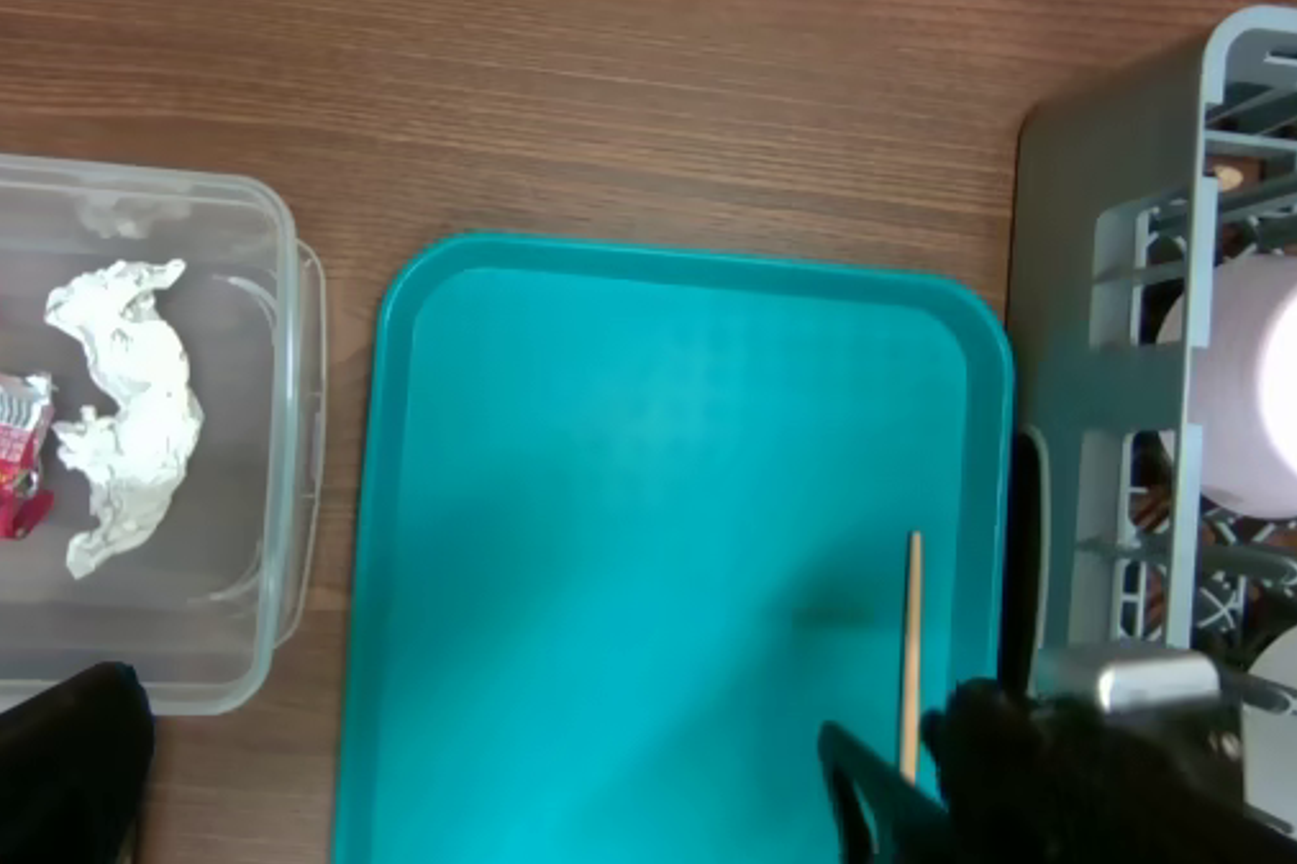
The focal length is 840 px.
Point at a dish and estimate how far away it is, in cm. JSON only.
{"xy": [1293, 390], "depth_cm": 32.6}
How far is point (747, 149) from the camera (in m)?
0.410
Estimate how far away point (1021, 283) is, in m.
0.412
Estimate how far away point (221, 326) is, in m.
0.381
